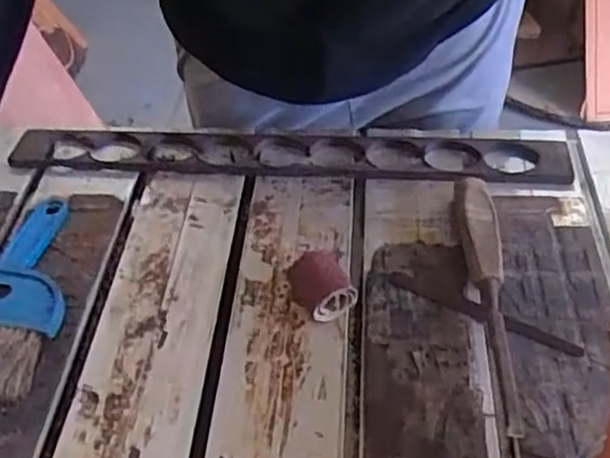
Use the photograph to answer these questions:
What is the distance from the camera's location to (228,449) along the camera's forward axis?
0.445 metres

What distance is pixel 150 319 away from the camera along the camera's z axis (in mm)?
521

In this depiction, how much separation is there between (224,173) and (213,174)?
0.011 metres

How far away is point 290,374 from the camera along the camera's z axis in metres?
0.482

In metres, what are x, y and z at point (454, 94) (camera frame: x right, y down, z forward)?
(0.158, -0.142, 0.716)

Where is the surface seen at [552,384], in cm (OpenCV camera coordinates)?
(16.9, 10.6, 46.1)

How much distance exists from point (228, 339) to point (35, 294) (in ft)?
0.495

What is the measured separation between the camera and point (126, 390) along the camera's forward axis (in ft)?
1.577

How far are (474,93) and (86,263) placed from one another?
1.423 ft

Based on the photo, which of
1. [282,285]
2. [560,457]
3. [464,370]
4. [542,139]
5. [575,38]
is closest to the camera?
[560,457]

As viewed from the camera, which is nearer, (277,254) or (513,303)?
(513,303)

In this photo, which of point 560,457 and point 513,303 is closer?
point 560,457

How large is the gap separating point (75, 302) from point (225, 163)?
7.46 inches

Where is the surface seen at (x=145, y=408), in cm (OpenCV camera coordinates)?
(-11.0, 12.3, 47.1)

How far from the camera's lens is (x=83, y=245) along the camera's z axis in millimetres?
574

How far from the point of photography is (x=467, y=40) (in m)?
0.697

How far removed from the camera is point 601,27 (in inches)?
67.27

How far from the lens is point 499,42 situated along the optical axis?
711 mm

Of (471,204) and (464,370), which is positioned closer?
(464,370)

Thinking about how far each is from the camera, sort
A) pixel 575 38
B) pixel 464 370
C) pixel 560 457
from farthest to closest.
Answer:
pixel 575 38, pixel 464 370, pixel 560 457

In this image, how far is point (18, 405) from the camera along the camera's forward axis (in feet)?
1.532

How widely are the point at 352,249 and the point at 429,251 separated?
0.063 metres

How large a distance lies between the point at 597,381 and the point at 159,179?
1.331 feet
